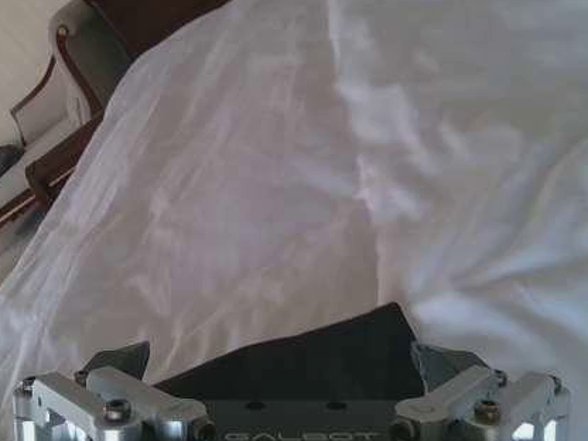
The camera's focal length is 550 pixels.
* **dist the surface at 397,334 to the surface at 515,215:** 0.104 m
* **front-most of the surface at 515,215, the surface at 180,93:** the surface at 515,215
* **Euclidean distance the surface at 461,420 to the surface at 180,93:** 0.981 m
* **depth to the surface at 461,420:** 0.134 m
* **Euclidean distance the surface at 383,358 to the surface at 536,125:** 0.204 m
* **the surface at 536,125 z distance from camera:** 0.397 m
